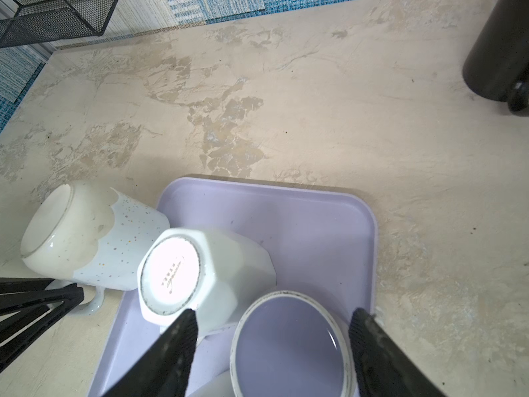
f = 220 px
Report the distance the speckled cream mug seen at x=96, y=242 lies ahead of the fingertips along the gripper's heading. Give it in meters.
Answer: 0.102 m
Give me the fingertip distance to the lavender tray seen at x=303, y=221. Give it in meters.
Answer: 0.160 m
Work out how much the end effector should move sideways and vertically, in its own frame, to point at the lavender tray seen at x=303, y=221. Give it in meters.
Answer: 0.036 m to the right, then 0.047 m down
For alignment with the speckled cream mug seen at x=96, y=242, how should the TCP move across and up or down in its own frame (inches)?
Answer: 6.1 in to the left, then 1.4 in down
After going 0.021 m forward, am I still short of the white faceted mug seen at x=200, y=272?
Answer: yep
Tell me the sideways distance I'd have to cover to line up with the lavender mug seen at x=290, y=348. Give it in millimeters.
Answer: 11 mm to the right
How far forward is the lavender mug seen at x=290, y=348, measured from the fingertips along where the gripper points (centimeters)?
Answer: 2.2 cm
